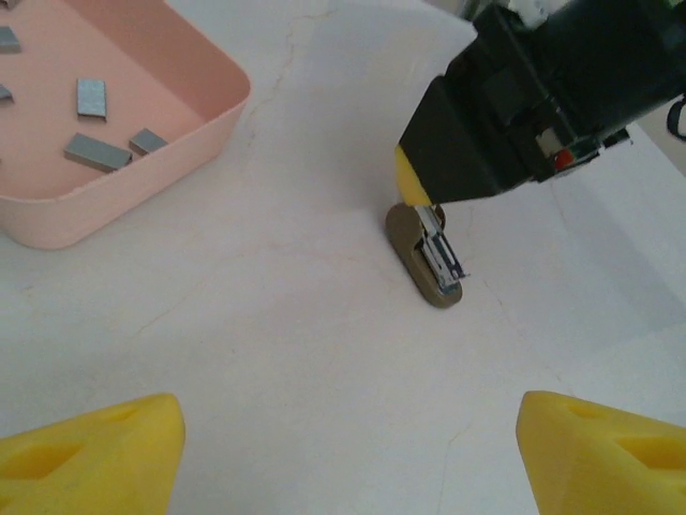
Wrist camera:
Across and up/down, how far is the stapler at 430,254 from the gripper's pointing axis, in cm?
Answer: Right by 4.7 cm / down by 3.2 cm
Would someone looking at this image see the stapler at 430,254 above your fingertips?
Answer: Yes
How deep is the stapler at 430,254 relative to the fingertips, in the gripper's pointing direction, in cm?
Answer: 14.9 cm
